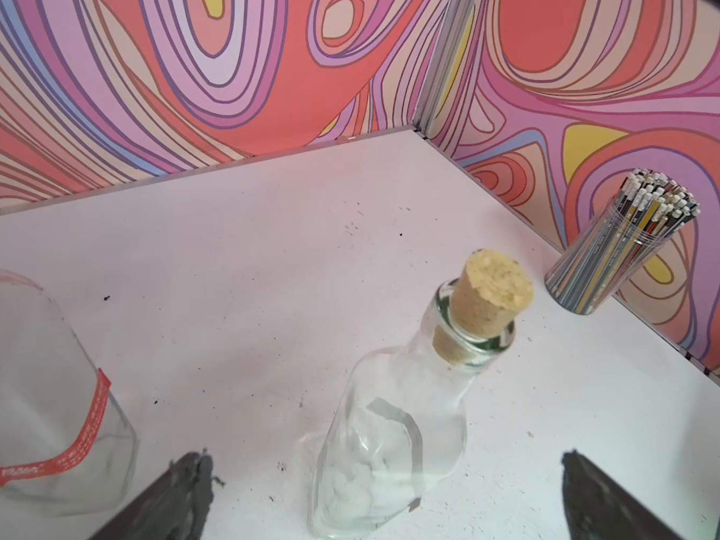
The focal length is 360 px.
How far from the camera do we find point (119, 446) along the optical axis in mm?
258

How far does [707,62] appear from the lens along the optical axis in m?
0.446

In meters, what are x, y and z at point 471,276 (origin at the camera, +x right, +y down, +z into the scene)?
(0.034, 0.002, 0.106)

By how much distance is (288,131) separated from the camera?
24.81 inches

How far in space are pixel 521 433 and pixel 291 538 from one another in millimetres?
248

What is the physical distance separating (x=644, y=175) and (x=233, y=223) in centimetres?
52.0

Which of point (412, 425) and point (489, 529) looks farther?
point (489, 529)

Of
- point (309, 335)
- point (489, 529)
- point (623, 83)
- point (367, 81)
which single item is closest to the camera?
point (489, 529)

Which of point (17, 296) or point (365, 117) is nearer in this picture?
point (17, 296)

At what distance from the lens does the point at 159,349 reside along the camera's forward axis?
35.8cm

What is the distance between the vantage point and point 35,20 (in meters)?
0.370

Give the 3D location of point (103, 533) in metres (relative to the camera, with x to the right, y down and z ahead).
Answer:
(-0.048, 0.046, 0.070)

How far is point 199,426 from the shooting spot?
0.321m

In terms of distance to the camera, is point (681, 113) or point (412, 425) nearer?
point (412, 425)

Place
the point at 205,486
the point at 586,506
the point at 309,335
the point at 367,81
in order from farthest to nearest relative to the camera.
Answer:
the point at 367,81 → the point at 309,335 → the point at 205,486 → the point at 586,506

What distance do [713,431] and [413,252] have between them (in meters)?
0.440

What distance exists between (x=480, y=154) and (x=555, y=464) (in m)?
0.583

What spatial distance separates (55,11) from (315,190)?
12.97 inches

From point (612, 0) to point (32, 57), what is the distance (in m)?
0.733

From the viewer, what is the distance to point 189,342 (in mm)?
369

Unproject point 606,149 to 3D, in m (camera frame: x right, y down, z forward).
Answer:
(0.407, -0.186, 0.568)

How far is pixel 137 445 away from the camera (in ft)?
0.999

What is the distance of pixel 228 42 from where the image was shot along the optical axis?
1.612ft
